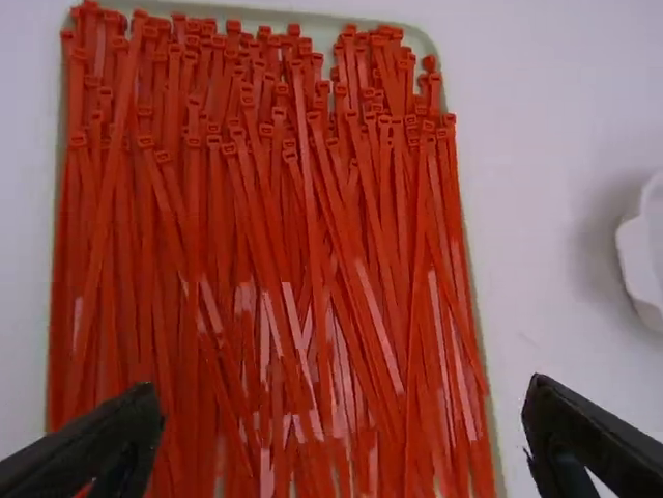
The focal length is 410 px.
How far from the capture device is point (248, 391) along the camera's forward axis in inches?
9.36

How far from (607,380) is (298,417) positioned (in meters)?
0.237

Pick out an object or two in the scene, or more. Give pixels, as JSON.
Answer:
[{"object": "ties", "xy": [258, 258]}]

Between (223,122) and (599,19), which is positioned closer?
(223,122)

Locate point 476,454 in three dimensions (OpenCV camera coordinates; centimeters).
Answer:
(8.9, 13.2, 26.3)

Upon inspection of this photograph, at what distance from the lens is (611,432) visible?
0.067 m

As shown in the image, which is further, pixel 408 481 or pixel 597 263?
pixel 597 263

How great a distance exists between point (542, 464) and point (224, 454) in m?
0.195

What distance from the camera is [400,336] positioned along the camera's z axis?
263 millimetres

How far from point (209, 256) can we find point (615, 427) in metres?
0.222

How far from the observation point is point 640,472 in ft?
0.195

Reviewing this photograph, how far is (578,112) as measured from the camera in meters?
0.352

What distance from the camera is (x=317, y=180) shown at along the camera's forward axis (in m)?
0.270

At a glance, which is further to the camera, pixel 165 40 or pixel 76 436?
pixel 165 40

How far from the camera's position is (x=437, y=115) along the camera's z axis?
301mm

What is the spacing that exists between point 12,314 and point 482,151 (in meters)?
0.331

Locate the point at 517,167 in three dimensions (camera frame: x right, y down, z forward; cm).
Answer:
(14.3, -6.9, 32.5)

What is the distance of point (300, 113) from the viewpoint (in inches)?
10.78
